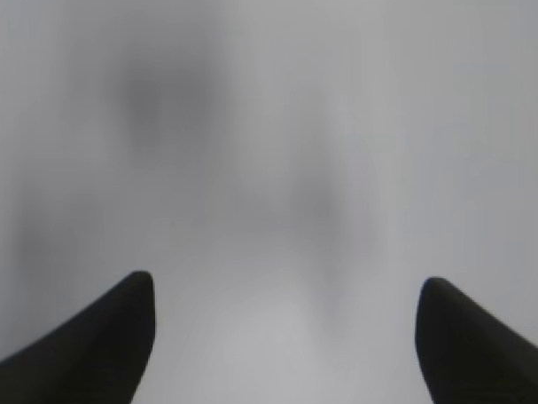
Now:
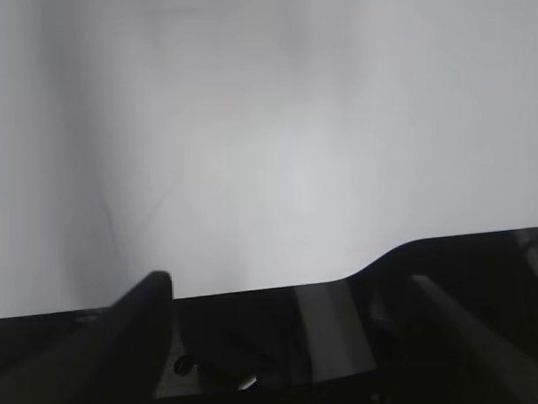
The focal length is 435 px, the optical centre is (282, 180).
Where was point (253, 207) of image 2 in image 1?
out of view
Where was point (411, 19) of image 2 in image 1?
[396, 322]
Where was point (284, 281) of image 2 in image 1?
out of view
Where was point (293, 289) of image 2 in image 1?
out of view
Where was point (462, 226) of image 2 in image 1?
out of view
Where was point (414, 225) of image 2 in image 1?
out of view
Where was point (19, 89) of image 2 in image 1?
out of view
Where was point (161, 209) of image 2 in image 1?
out of view
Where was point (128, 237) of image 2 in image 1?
out of view
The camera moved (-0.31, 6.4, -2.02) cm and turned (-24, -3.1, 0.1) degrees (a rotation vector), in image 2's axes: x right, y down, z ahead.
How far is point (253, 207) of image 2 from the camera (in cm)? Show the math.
In image 1: out of view, so can't triangulate
Estimated depth ≈ 26.6 cm
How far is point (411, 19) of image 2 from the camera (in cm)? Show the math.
In image 1: (396, 322)
Lens distortion: small
Without the rotation = (396, 322) rotated by (24, 3.1, -0.1) degrees = (416, 135)
Disparity in y = 135 − 19 = 116 px
Pixels from centre = 135 − 180 = -45 px
Depth = (focal length × move down − pixels from centre × move ahead) ÷ disparity = (435 × 6.4 − (-45) × (-2.02)) ÷ 116 = (2784 − 90.9) ÷ 116 = 2693.1 ÷ 116 = 23.2 cm
